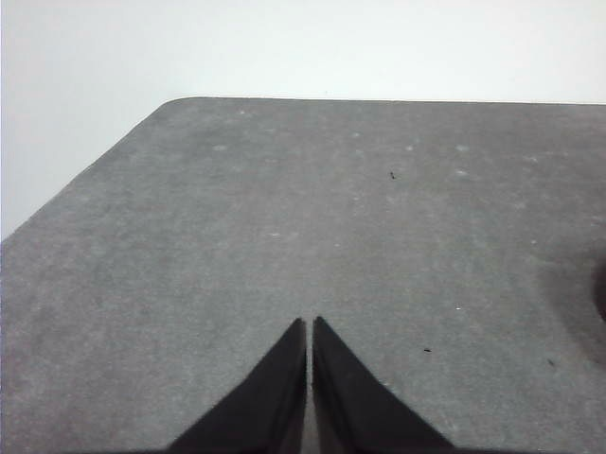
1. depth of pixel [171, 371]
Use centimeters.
It's roughly 25.3 cm from the lens.
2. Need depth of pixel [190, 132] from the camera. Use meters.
0.580 m.
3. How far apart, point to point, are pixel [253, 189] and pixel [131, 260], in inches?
It comes to 5.7 in.
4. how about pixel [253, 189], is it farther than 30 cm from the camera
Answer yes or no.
yes
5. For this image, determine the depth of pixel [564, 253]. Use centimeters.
35.3 cm from the camera.
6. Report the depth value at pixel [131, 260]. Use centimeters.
The camera is 34.3 cm from pixel [131, 260].
